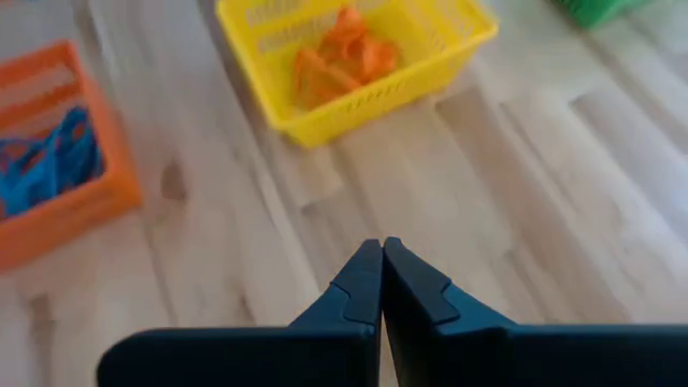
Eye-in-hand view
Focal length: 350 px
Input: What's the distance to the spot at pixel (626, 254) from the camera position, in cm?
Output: Roughly 22.1 cm from the viewpoint.
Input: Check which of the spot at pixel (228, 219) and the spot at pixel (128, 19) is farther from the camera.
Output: The spot at pixel (128, 19), by depth.
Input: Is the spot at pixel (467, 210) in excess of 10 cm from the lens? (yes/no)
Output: Yes.
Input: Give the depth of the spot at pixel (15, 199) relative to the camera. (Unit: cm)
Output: Looks like 22.3 cm.
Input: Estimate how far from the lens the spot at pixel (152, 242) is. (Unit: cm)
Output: The camera is 23.5 cm from the spot at pixel (152, 242).
